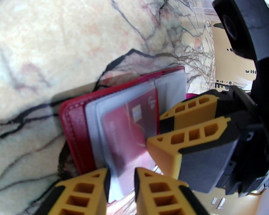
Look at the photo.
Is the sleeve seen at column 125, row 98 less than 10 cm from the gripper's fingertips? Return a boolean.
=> true
